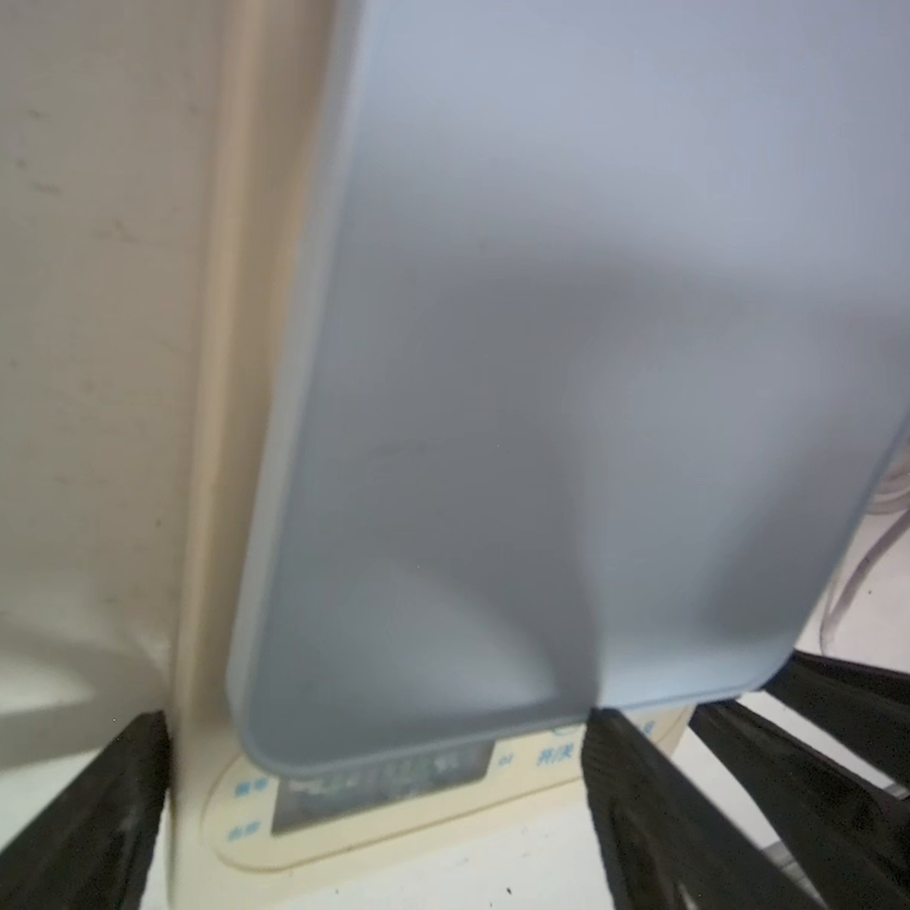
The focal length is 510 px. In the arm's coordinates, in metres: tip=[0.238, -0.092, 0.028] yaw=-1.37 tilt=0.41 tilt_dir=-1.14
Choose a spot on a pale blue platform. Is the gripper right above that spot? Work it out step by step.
Pale blue platform: at (647, 356)
Going straight down, the gripper lands at: (383, 737)
Error right in the picture ≈ 0.036 m
Error up in the picture ≈ 0.066 m
Picture right, in the arm's axes = (cos(yaw), sin(yaw)) = (cos(-1.37), sin(-1.37)) = (0.199, -0.980)
Picture up, in the arm's axes = (-sin(yaw), cos(yaw)) = (0.980, 0.199)
Move = error right × picture right + error up × picture up = 0.036 × (0.199, -0.980) + 0.066 × (0.980, 0.199) = (0.072, -0.022) m
Goal = tip + move = (0.238, -0.092) + (0.072, -0.022) = (0.310, -0.114) m
Distance to move = √(0.072² + (-0.022)²) = 0.075 m
Lined up (within 0.02 m)? 0.075 ≥ 0.02, so no
